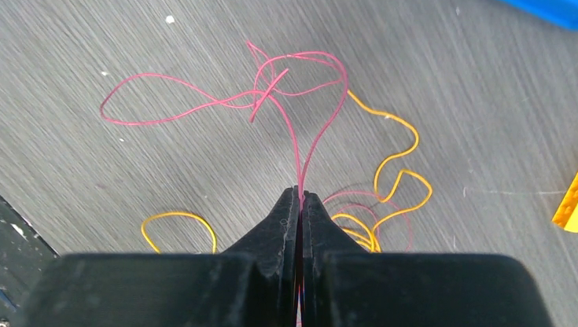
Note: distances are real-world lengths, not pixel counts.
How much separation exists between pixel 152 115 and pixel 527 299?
265 mm

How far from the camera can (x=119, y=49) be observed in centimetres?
24.6

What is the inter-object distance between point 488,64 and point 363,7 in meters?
0.107

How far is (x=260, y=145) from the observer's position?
26.7 centimetres

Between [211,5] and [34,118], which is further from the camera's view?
[34,118]

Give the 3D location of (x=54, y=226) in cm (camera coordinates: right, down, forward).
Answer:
(-19.1, 5.2, 28.6)

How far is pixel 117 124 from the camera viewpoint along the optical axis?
26.2 cm

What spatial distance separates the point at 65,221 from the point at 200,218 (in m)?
0.109

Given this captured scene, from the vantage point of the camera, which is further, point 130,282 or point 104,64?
point 104,64

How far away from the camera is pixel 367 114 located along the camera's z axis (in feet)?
0.855

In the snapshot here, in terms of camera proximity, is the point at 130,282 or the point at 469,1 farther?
the point at 469,1

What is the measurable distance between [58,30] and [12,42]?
3.3 centimetres

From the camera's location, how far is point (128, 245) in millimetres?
292

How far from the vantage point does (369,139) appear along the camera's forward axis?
0.267m

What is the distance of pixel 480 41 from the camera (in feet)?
0.804

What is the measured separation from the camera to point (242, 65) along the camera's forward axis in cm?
25.0

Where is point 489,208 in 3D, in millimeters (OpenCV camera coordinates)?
(174, 39, 286)

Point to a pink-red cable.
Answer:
[219, 102]
